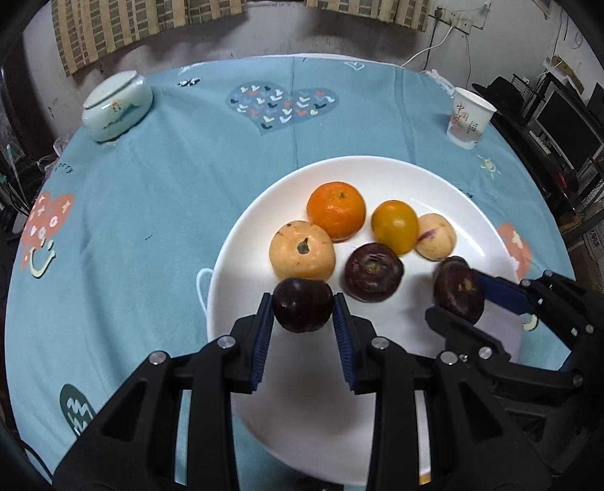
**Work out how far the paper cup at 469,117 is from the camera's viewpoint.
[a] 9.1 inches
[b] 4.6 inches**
a

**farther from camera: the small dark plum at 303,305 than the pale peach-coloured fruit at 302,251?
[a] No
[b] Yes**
a

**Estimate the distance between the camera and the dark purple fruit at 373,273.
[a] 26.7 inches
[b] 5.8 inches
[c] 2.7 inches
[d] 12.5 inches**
b

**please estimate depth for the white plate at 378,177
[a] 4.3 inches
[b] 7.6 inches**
b

